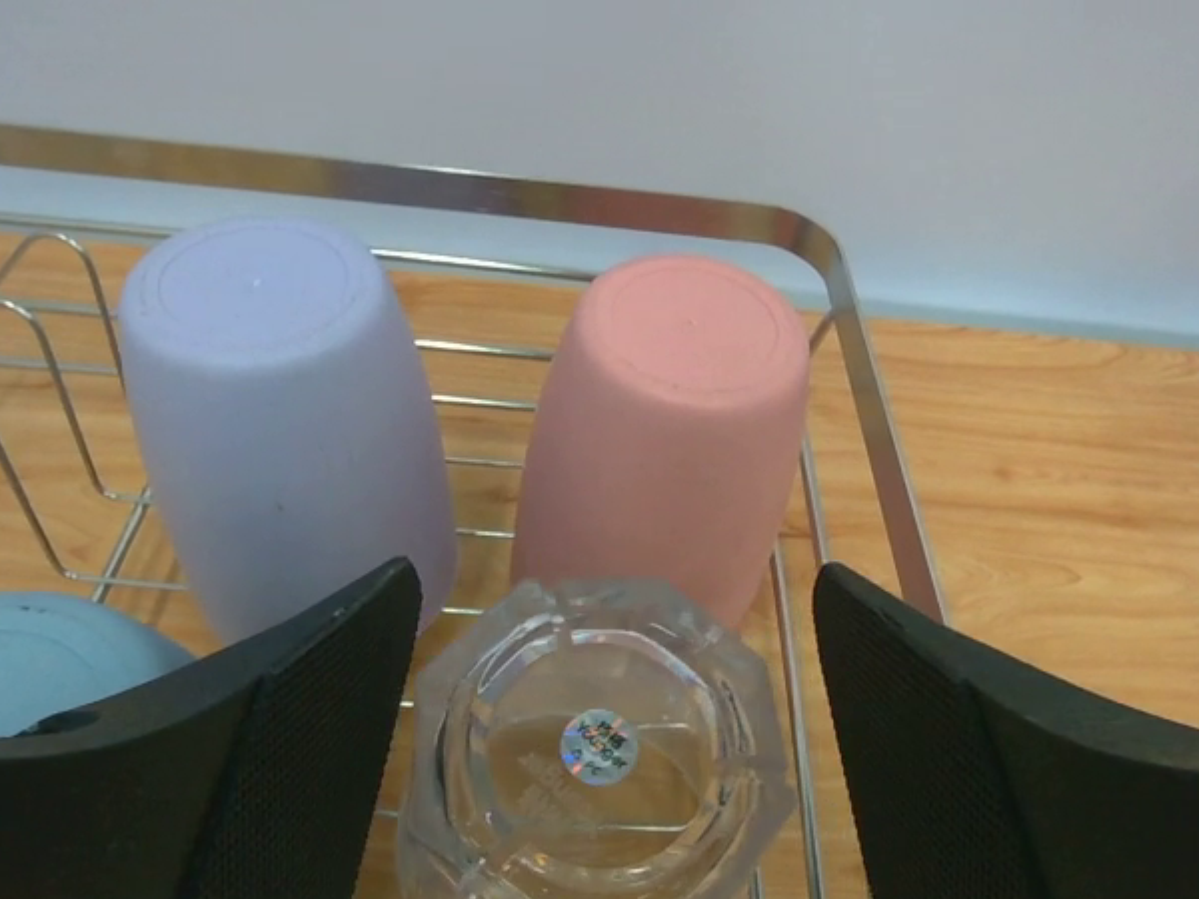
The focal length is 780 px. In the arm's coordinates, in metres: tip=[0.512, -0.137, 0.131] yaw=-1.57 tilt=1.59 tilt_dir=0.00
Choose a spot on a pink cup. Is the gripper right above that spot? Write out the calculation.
Pink cup: at (670, 420)
Spot straight below the gripper: (612, 592)
Offset right in the image ≈ 0.010 m
Offset up in the image ≈ 0.032 m
Image right, in the arm's axes = (cos(yaw), sin(yaw)) = (cos(-1.57), sin(-1.57)) = (0.001, -1.000)
Image up, in the arm's axes = (-sin(yaw), cos(yaw)) = (1.000, 0.001)
Move = offset right × image right + offset up × image up = 0.010 × (0.001, -1.000) + 0.032 × (1.000, 0.001) = (0.032, -0.010) m
Target = tip + move = (0.512, -0.137) + (0.032, -0.010) = (0.544, -0.147) m
Length of the move = √(0.032² + (-0.010)²) = 0.034 m
Lined up (within 0.02 m)? 0.034 ≥ 0.02, so no
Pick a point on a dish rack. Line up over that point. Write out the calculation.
Dish rack: at (52, 150)
Spot straight below the gripper: (612, 592)
Offset right in the image ≈ -0.167 m
Offset up in the image ≈ 0.139 m
Image right, in the arm's axes = (cos(yaw), sin(yaw)) = (cos(-1.57), sin(-1.57)) = (0.001, -1.000)
Image up, in the arm's axes = (-sin(yaw), cos(yaw)) = (1.000, 0.001)
Move = offset right × image right + offset up × image up = -0.167 × (0.001, -1.000) + 0.139 × (1.000, 0.001) = (0.139, 0.167) m
Target = tip + move = (0.512, -0.137) + (0.139, 0.167) = (0.651, 0.030) m
Length of the move = √(0.139² + 0.167²) = 0.217 m
Lined up before the move (within 0.02 m)? 0.217 ≥ 0.02, so no
